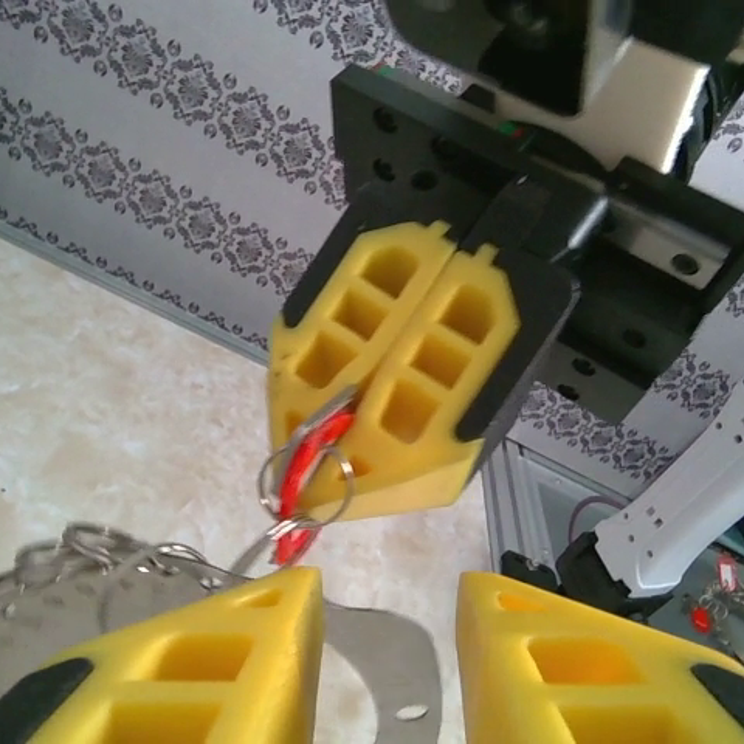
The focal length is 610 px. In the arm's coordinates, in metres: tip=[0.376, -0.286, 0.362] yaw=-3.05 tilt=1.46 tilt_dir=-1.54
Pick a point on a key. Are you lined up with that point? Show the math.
Key: pixel (307, 464)
Spot straight below the gripper: below the image
Offset right in the image: about -0.016 m
Offset up in the image: about 0.028 m
Image right, in the arm's axes = (cos(yaw), sin(yaw)) = (cos(-3.05), sin(-3.05)) = (-0.996, -0.091)
Image up, in the arm's axes = (-sin(yaw), cos(yaw)) = (0.091, -0.996)
Move = offset right * image right + offset up * image up = -0.016 * (-0.996, -0.091) + 0.028 * (0.091, -0.996) = (0.018, -0.026) m
Goal = tip + move = (0.376, -0.286) + (0.018, -0.026) = (0.394, -0.312) m
Distance to move = sqrt(0.018^2 + (-0.026)^2) = 0.032 m
Lined up (within 0.02 m)? 0.032 >= 0.02, so no
